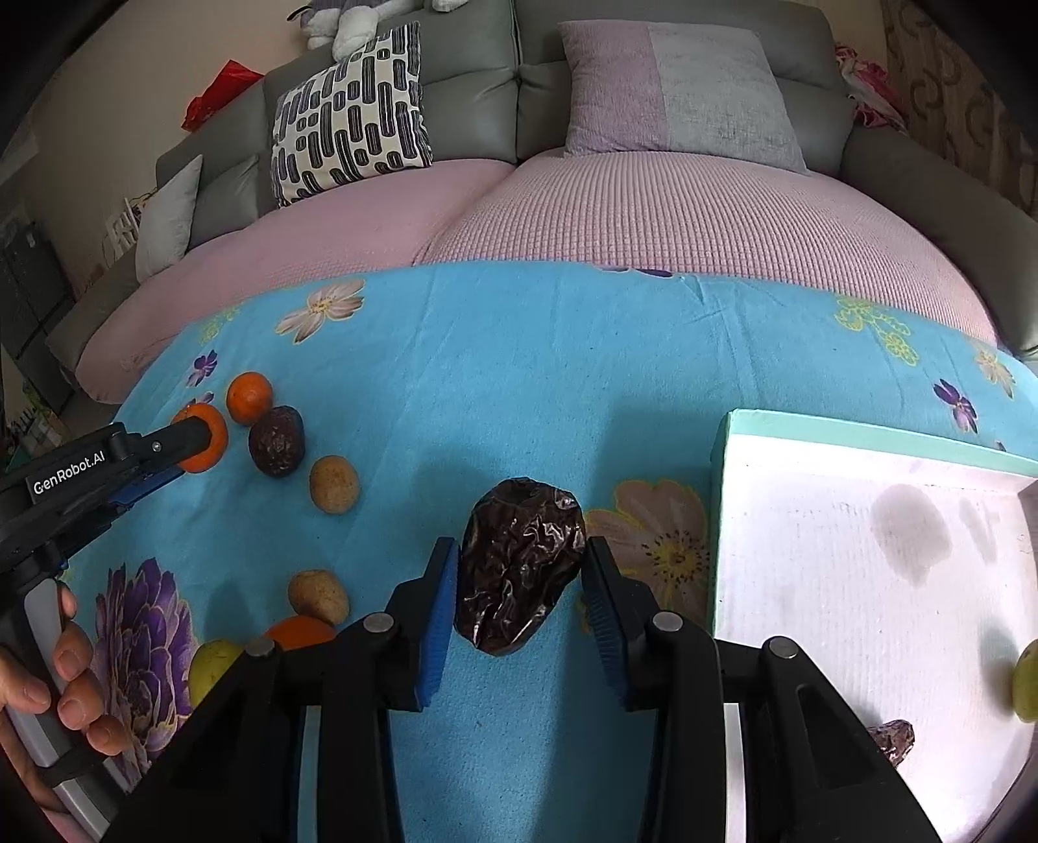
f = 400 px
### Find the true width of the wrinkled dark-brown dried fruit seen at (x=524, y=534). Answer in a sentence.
In reality, the wrinkled dark-brown dried fruit seen at (x=524, y=534) is 3 centimeters wide.

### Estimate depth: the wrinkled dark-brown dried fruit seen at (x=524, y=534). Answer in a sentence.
Looking through the camera, the wrinkled dark-brown dried fruit seen at (x=524, y=534) is about 11 centimeters away.

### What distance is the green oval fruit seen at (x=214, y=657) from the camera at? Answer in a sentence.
The depth of the green oval fruit seen at (x=214, y=657) is 10 centimeters.

